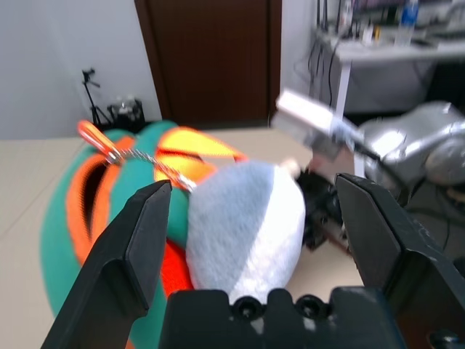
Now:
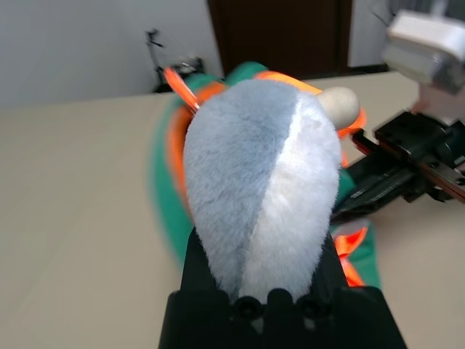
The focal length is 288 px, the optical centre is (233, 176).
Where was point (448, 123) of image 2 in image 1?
[334, 183]
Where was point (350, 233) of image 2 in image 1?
hidden
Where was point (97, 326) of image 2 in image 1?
out of view
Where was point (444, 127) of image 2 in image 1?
[330, 186]
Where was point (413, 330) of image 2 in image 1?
out of view
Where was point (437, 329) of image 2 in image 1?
out of view
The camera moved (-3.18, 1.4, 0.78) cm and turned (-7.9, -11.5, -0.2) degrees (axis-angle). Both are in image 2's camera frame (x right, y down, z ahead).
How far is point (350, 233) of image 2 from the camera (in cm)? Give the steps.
Same point in image 1: hidden, so can't triangulate
Estimated depth ≈ 24.8 cm
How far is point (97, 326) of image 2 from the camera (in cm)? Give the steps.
Same point in image 1: out of view, so can't triangulate
Estimated depth ≈ 34.0 cm
